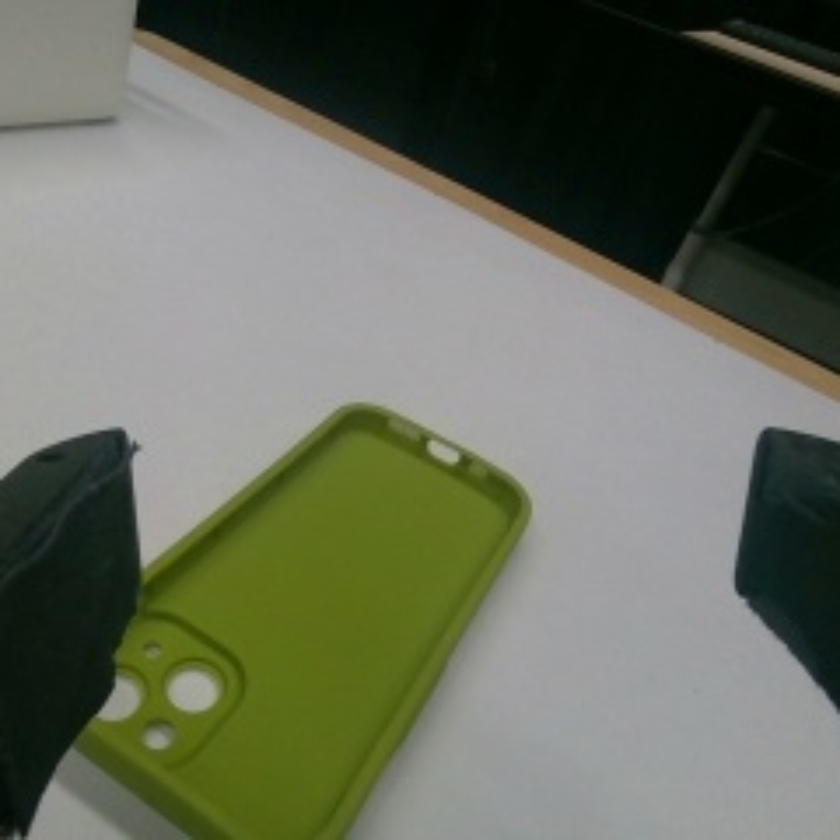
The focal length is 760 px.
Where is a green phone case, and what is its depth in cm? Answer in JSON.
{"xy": [316, 593], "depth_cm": 21.2}
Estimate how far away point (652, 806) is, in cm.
19.0
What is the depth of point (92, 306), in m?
0.298
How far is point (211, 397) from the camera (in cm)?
27.3
